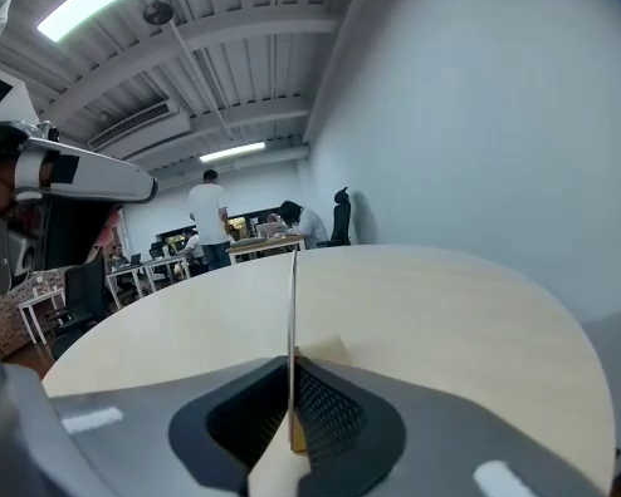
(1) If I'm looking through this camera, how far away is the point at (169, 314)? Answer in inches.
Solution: Roughly 15.0 in.
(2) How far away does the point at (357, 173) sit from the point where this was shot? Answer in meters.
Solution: 2.039 m, roughly.
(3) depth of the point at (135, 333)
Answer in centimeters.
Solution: 29.5 cm, roughly.
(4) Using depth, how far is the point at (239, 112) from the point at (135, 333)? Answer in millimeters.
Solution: Around 3322 mm, point to point.
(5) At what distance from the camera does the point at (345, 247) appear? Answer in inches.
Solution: About 31.6 in.
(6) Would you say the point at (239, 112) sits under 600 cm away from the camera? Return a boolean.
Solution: true
